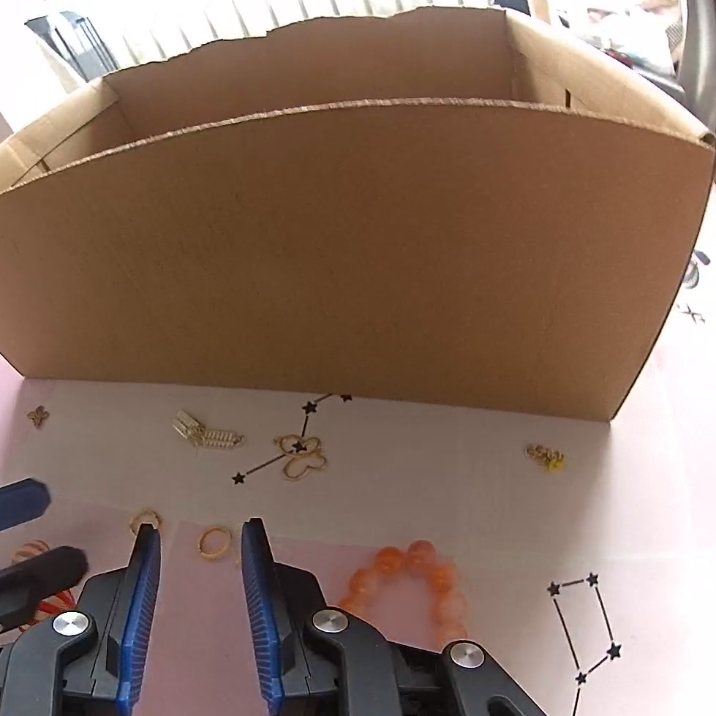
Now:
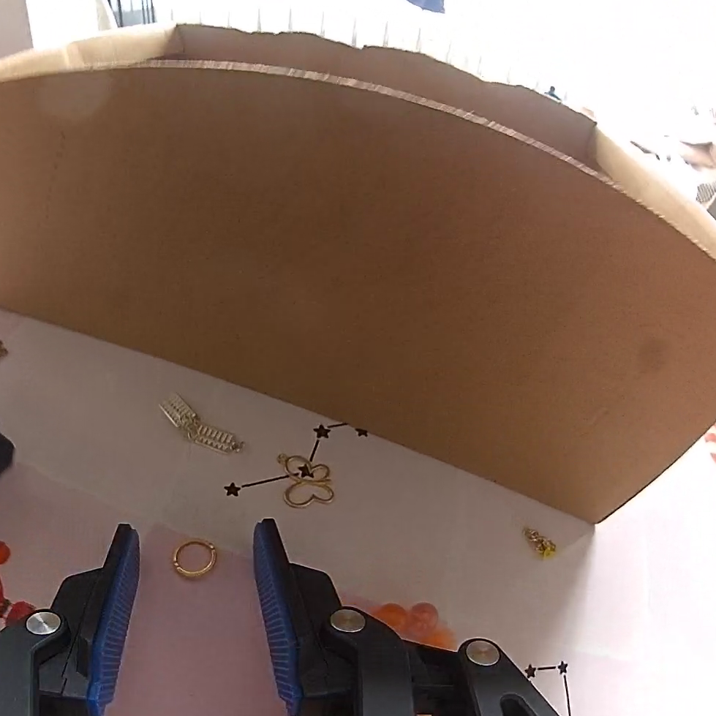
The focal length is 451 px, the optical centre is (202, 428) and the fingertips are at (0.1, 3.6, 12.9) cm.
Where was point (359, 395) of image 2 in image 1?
[339, 366]
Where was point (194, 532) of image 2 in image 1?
[212, 521]
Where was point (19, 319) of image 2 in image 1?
[53, 383]
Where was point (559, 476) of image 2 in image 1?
[553, 386]
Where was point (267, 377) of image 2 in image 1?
[250, 374]
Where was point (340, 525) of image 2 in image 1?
[335, 487]
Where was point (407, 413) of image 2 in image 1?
[387, 369]
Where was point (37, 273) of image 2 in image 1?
[52, 344]
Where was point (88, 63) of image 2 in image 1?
[37, 153]
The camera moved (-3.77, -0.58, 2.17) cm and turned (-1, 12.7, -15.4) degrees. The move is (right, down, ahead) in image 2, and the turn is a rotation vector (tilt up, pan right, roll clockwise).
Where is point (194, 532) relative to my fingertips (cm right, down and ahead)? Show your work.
In image 1: (212, 521)
Lens distortion: small
With the camera's turn undone = (212, 521) rotated by (1, -12.7, 15.4) degrees = (87, 501)
Disparity in x = 87 - 194 = -107 px
Pixels from centre = 87 - 202 = -115 px
Depth = (focal length * move right - pixels from centre * move ahead) / disparity = (451 * (-3.77) - (-115) * 2.17) / (-107) = (-1700.27 - (-249.55)) / (-107) = -1450.72 / (-107) = 13.6 cm
Right of the camera = (x - centre x) * depth / focal length = (194 - 202) * 13.6 / 451 = -0.2 cm
Down from the camera = (y - centre y) * depth / focal length = (532 - 428) * 13.6 / 451 = 3.1 cm
Offset = (right, down, depth) - fingertips = (-0.2, 3.1, 13.6) - (0.1, 3.6, 12.9) = (-0.3, -0.5, 0.7) cm
Between the fingers? maybe
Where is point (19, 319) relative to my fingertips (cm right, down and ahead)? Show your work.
In image 1: (53, 383)
Lens distortion: too large to triangulate
Depth by eye: about 19.7 cm
Right of the camera: about -8.7 cm
Down from the camera: about -5.2 cm
Offset = (right, down, depth) - fingertips = (-8.7, -5.2, 19.7) - (0.1, 3.6, 12.9) = (-8.8, -8.8, 6.8) cm
Between the fingers? no
